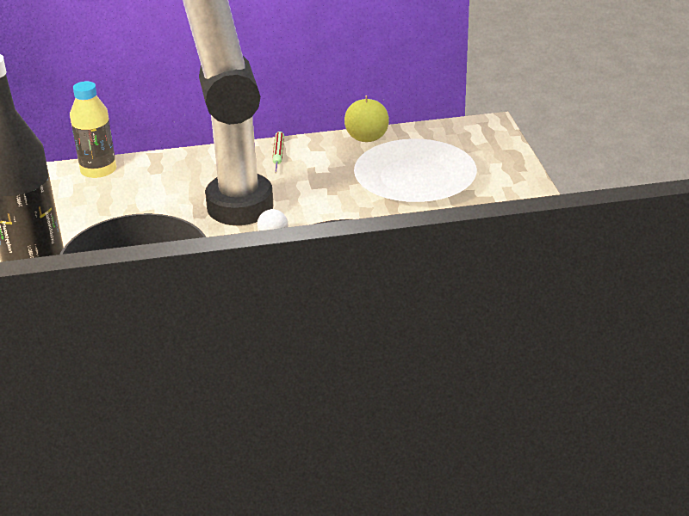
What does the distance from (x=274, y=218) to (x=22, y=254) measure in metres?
0.312

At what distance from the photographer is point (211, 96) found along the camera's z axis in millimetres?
1411

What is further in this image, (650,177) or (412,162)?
(650,177)

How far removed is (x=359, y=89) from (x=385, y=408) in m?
1.078

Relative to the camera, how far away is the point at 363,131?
65.33 inches

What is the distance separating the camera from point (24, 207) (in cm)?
132.4

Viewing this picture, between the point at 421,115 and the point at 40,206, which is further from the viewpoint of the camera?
the point at 421,115

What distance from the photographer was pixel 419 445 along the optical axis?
1.045m

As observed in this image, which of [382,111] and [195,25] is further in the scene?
[382,111]

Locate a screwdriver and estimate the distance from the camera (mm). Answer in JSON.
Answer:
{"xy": [278, 149], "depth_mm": 1658}

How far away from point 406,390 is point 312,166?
690 millimetres

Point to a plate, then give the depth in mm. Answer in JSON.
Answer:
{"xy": [415, 170], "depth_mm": 1616}

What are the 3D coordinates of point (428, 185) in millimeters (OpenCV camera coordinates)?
(115, -100, 1584)

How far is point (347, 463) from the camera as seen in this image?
41.04 inches

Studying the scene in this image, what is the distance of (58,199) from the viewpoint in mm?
1585

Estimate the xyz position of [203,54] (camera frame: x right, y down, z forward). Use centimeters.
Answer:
(-17.0, -24.6, 140.0)

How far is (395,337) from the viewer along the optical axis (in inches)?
38.10

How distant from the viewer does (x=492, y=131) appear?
5.613ft

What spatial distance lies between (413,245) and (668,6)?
3387 mm
